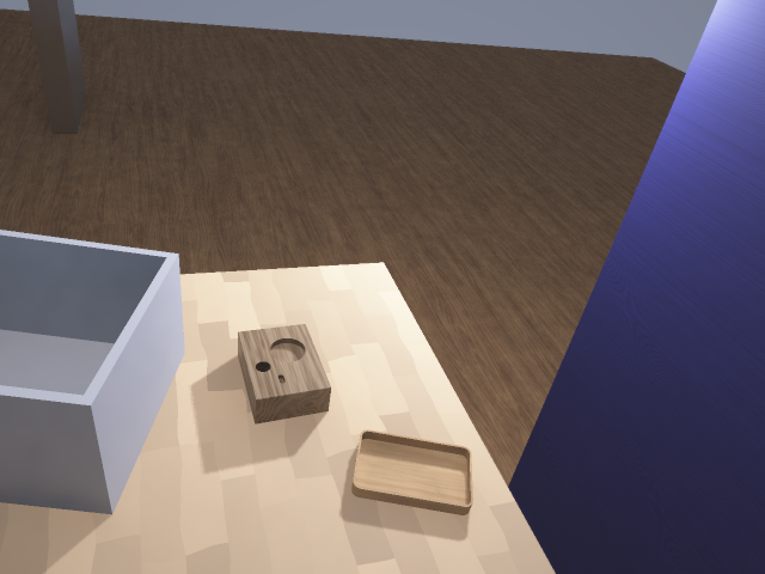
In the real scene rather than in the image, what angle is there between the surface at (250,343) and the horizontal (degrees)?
0
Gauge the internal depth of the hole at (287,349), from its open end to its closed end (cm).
0.6
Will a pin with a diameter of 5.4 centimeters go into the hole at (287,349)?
no
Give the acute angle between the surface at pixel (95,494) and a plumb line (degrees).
0
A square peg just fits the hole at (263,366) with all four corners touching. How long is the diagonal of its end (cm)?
1.3
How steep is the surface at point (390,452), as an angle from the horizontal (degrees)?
0
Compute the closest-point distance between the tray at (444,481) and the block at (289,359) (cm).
4.1
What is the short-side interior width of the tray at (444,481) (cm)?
5.5
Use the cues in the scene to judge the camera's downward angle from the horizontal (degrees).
35
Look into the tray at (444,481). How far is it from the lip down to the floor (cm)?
0.9
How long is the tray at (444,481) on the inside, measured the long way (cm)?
9.0
